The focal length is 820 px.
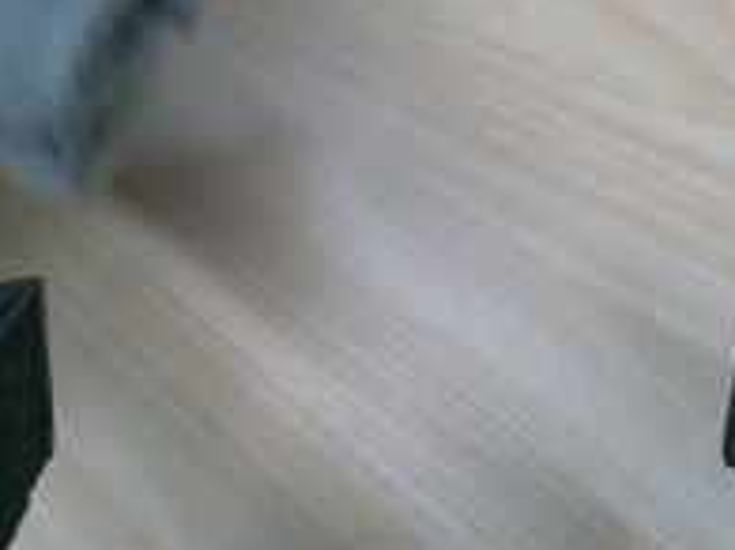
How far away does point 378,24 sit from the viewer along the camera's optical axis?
0.18 m

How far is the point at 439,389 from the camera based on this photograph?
0.14 meters

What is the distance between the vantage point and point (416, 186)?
160 millimetres

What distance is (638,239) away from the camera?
151 mm

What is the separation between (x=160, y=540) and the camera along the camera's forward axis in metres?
0.13

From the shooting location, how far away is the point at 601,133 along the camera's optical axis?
163mm

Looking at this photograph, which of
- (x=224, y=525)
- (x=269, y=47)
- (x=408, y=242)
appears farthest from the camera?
(x=269, y=47)

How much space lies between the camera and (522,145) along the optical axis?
0.535 feet

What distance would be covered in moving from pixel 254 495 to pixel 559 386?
0.174 ft

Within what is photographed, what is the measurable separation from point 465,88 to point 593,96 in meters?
0.03

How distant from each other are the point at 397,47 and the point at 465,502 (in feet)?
0.32

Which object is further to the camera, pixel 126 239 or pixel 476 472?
pixel 126 239

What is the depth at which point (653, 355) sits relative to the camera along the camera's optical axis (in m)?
0.14

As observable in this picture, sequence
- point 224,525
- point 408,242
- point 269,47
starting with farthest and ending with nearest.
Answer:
point 269,47
point 408,242
point 224,525

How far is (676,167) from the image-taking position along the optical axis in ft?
0.52

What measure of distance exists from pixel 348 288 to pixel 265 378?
0.073ft

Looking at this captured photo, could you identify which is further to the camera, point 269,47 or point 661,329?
point 269,47

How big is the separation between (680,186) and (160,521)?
0.11 meters

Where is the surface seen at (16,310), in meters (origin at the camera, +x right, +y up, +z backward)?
(-0.037, -0.004, -0.084)

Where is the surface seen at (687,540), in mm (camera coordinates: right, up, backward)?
(47, -39, -126)

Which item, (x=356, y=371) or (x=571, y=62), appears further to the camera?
(x=571, y=62)

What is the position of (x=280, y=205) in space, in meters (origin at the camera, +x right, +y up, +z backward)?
(-0.017, 0.014, -0.158)

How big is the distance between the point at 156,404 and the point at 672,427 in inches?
3.34
